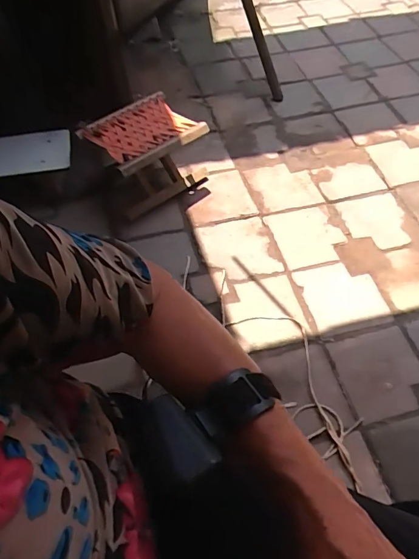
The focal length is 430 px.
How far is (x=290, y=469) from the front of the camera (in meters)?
0.266

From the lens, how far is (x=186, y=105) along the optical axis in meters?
1.587

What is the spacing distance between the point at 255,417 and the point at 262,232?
36.39 inches

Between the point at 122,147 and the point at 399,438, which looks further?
the point at 122,147

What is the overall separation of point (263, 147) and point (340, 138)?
10.60 inches

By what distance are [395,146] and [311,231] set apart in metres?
0.491

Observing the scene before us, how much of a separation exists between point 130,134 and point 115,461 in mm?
966

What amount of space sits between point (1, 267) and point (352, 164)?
132.4 centimetres

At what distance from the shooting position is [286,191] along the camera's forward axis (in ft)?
4.164

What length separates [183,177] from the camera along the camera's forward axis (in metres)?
1.276

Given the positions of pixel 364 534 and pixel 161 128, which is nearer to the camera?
pixel 364 534

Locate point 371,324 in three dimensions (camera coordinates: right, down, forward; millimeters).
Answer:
(383, 105, 1006)

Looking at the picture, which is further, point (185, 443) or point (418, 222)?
point (418, 222)

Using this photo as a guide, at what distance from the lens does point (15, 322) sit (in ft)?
0.743

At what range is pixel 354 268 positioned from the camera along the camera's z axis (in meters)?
1.112

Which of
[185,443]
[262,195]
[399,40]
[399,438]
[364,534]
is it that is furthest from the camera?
[399,40]

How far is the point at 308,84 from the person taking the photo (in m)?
1.601

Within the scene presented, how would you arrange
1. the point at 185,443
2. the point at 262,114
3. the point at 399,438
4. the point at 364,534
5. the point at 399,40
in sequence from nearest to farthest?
1. the point at 364,534
2. the point at 185,443
3. the point at 399,438
4. the point at 262,114
5. the point at 399,40

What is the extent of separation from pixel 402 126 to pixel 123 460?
1.507 meters

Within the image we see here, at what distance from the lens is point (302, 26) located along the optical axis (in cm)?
190.2

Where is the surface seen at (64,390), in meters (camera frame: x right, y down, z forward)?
(-0.120, 0.091, 0.352)

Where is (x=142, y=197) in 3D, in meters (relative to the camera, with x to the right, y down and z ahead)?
(-0.192, -0.235, 1.217)

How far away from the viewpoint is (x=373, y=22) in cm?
183.5
